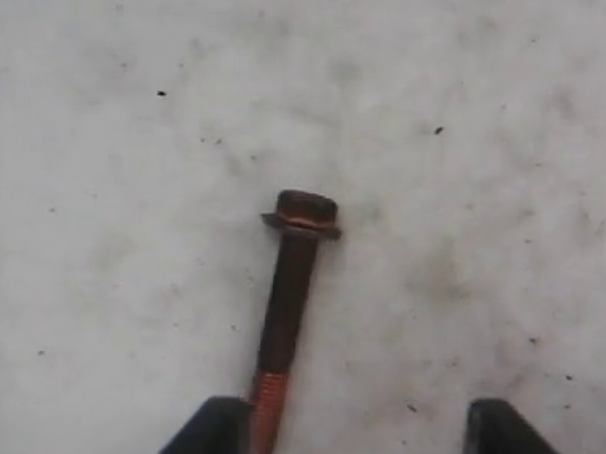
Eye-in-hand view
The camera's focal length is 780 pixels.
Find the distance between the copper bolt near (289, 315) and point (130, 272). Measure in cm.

4.4

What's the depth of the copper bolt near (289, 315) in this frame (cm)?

20.4

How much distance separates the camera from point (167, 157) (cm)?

20.9

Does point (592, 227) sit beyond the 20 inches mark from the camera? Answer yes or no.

no

